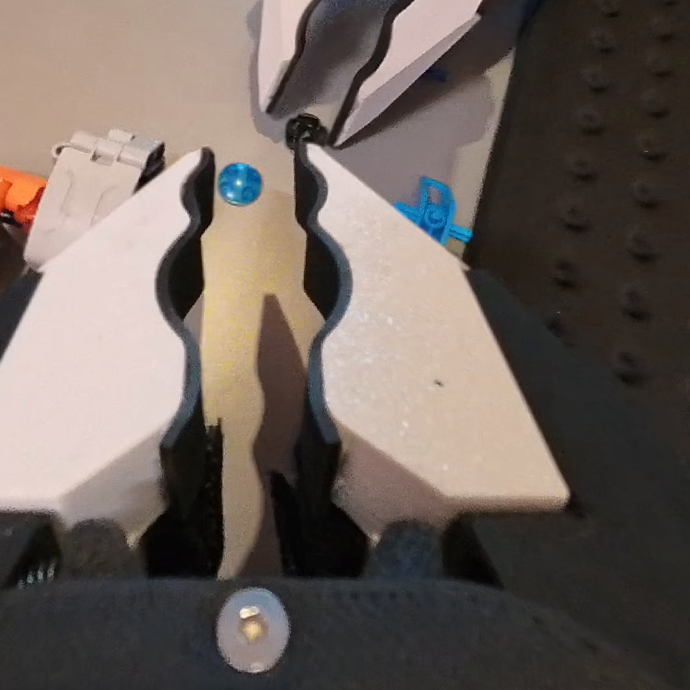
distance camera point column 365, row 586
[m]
0.059 m
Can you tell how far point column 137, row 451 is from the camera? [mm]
69 mm
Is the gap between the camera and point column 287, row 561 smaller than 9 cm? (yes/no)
no
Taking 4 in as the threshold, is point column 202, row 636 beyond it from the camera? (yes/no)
no
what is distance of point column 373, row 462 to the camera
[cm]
7.2 cm
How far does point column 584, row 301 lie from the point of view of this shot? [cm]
20.4 cm
